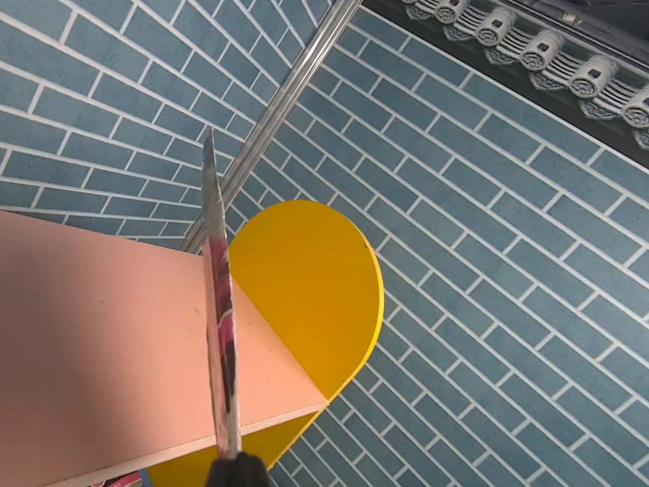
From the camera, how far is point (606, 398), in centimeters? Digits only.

71.8

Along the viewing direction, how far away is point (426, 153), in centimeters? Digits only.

76.8

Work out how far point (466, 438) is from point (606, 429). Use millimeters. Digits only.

192

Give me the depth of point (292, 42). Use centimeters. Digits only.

73.7

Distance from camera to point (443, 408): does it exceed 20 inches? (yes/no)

Yes

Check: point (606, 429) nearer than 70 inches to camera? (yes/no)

Yes

